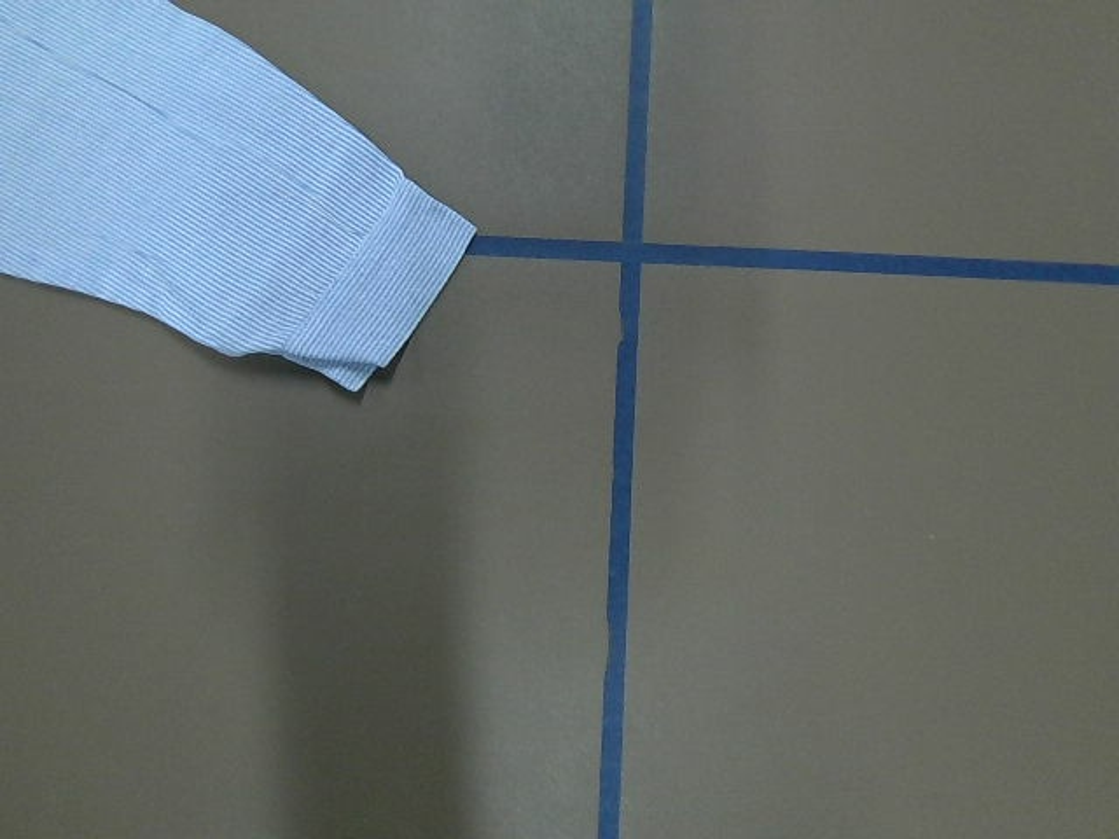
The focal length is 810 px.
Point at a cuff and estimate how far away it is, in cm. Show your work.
Pixel: (362, 318)
Edge pixels: (323, 373), (443, 206)
Apparent size = √((443 − 323)² + (373 − 206)²) = 206 px
True size ≈ 10.1 cm
Depth = focal length × true size / apparent size = 810 × 10.1 / 206 = 39.7 cm
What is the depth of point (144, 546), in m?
0.39
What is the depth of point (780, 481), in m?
0.40
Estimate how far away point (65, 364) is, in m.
0.40
